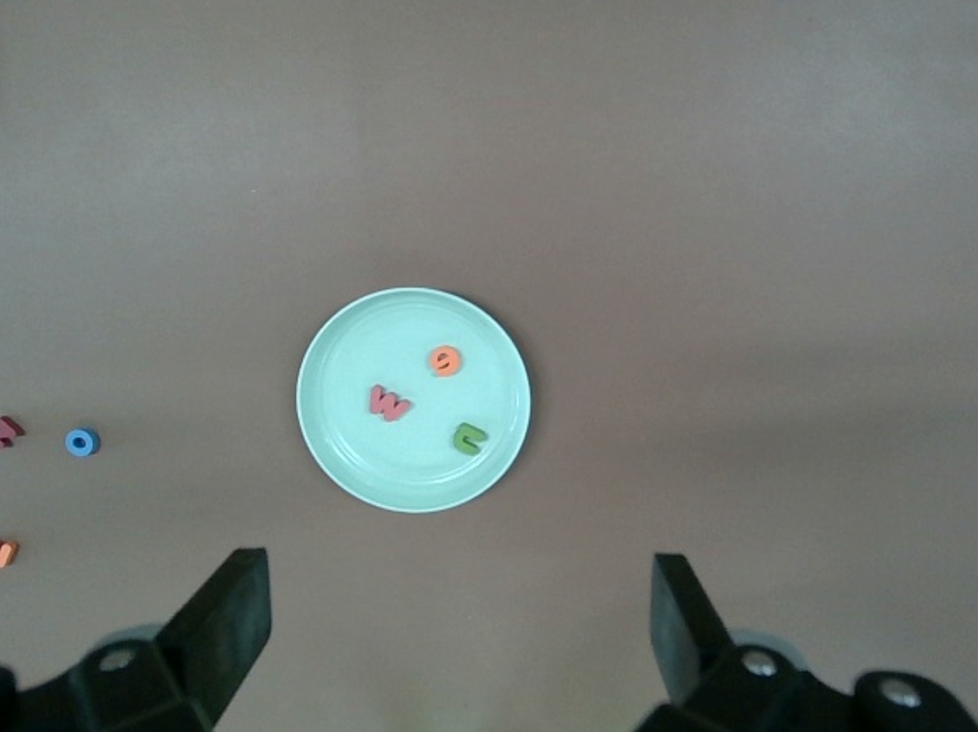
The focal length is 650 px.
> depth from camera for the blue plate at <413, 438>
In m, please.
0.581 meters.
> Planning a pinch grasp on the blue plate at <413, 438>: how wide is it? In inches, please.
7.8 inches.
